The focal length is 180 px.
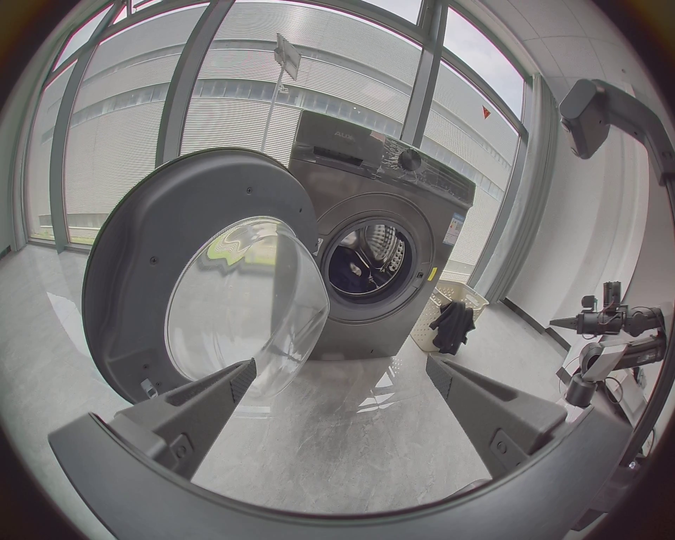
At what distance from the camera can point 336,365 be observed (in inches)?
28.81

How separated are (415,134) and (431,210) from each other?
2.731ft

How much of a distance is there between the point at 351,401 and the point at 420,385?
34.6 cm

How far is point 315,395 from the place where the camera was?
584 mm

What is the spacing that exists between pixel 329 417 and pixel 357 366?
0.890 feet

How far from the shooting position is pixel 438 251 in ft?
1.898

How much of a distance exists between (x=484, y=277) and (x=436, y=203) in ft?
5.933

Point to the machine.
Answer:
(380,261)

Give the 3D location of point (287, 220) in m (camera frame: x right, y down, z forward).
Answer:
(-0.081, -0.082, 0.290)

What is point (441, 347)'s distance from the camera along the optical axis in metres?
0.768

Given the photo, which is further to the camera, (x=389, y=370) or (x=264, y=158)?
(x=389, y=370)

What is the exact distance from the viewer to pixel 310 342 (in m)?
0.346

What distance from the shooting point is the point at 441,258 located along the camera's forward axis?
0.595 m

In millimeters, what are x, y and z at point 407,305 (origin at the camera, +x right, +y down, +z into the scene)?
(271, 137, 664)

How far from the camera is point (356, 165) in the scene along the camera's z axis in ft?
1.321

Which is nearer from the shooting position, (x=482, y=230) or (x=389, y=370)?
(x=389, y=370)

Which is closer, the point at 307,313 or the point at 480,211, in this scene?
the point at 307,313

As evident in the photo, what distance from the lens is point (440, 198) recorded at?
0.483 meters
